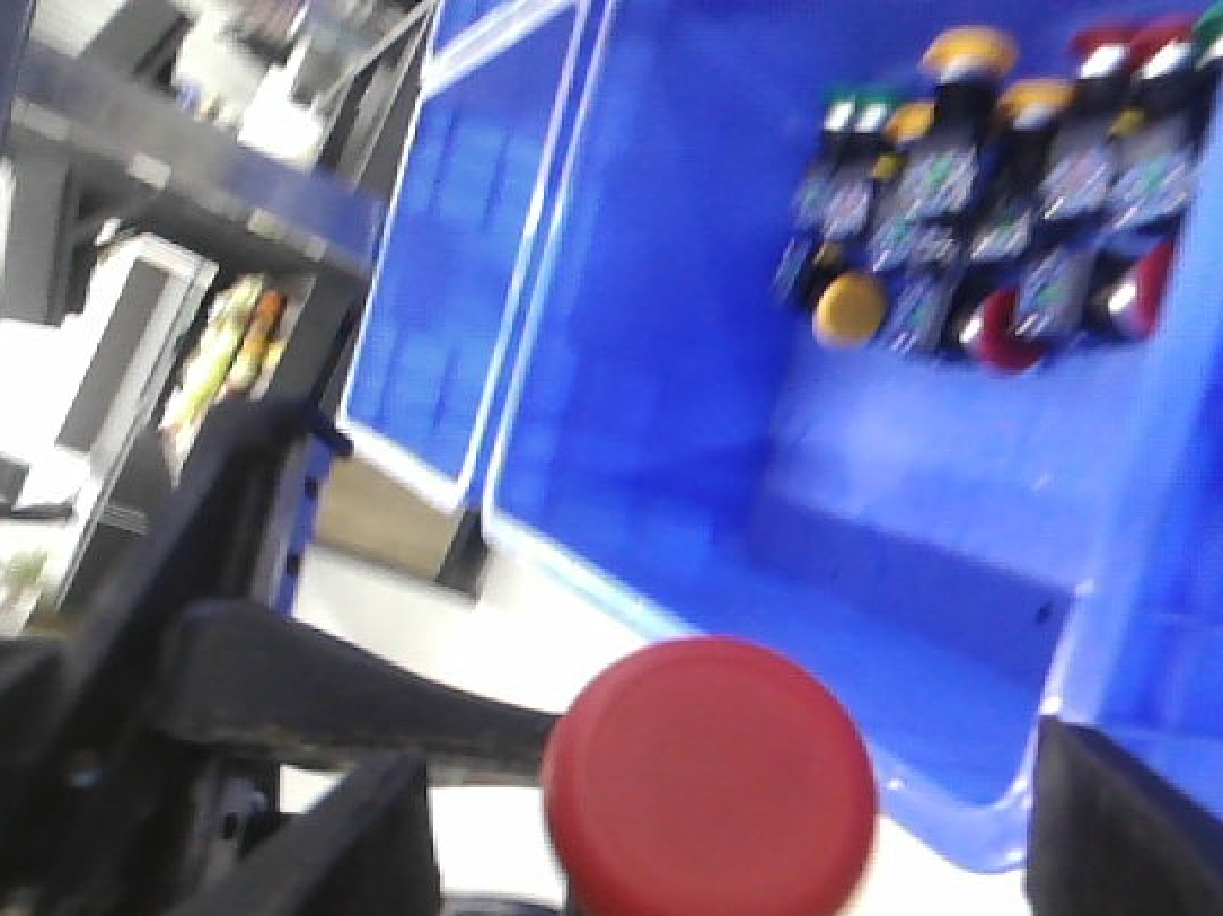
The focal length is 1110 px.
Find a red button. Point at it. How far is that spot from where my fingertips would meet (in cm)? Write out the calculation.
Where the fingertips would meet: pixel (736, 820), depth: about 11.7 cm
Red button: pixel (707, 777), depth: about 12.5 cm
Ahead = object depth - fingertip depth = 12.5 - 11.7 = 0.8 cm
Right of the fingertips: about -0.3 cm
Down from the fingertips: about -0.2 cm
Total distance = sqrt(ahead^2 + right^2 + down^2) = sqrt(0.8^2 + (-0.3)^2 + (-0.2)^2) = 0.9 cm
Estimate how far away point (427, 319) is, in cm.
102.4
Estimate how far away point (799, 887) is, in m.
0.120
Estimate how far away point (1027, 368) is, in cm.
50.0
